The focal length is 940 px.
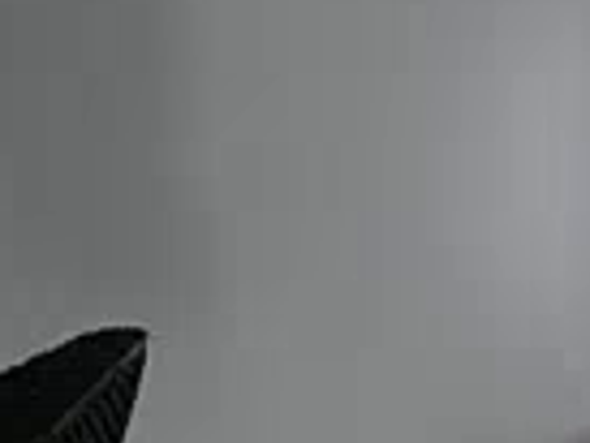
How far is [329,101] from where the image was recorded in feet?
0.86

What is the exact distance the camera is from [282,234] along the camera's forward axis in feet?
0.93

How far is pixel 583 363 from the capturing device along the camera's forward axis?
37.5 centimetres

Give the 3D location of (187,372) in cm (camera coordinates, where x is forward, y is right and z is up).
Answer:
(29.8, -3.0, -4.4)

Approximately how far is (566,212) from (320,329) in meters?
0.09

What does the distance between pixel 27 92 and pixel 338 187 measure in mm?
89

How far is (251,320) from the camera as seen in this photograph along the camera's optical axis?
29.6 cm

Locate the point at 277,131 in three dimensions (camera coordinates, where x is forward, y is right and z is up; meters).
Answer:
(0.262, -0.004, 0.025)

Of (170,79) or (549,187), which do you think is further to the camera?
(549,187)

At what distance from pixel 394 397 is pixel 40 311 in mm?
129

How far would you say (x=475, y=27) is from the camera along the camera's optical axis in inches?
10.42

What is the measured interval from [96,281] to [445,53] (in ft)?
0.37

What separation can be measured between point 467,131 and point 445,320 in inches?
2.96

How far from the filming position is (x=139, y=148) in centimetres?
25.1

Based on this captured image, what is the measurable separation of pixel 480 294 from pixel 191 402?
0.10 metres

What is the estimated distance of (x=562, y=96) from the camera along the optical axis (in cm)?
29.1

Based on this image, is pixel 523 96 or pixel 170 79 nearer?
pixel 170 79

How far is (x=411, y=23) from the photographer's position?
0.26 m

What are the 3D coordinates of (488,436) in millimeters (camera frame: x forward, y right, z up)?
(375, 77, -86)

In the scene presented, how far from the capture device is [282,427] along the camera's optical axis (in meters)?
0.33
